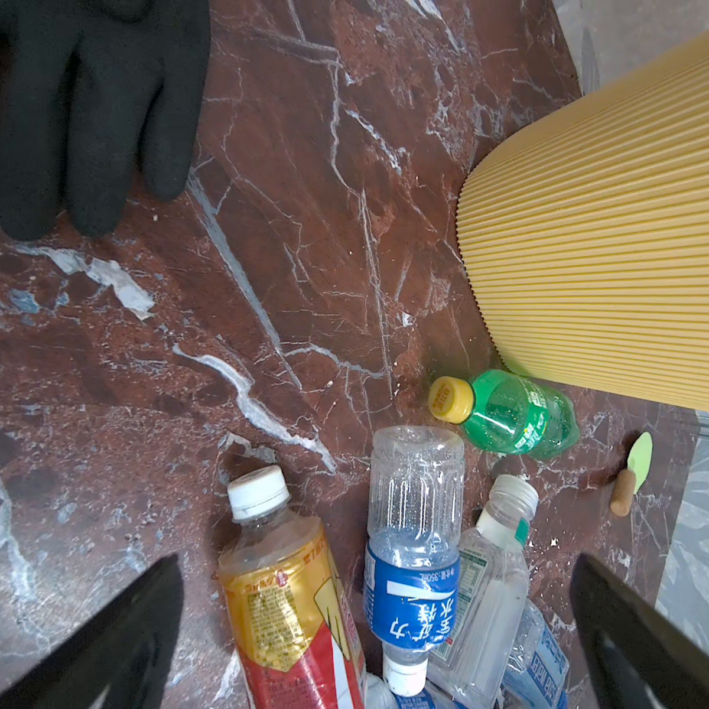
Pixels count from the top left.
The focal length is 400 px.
Q: Is the black glove located at 103,90 to the right of the yellow lattice bin located at 702,230 or to the left of it, in the image?
A: left
Q: So if the arm pushes the gripper 10 centimeters forward, do the fingertips end up past the yellow lattice bin located at 702,230 or not?
A: no
Q: Approaching the yellow lattice bin located at 702,230: gripper up or down in frame?
A: up
Q: To get to the yellow lattice bin located at 702,230, does the black glove located at 103,90 need to travel up or down in the frame?
A: down
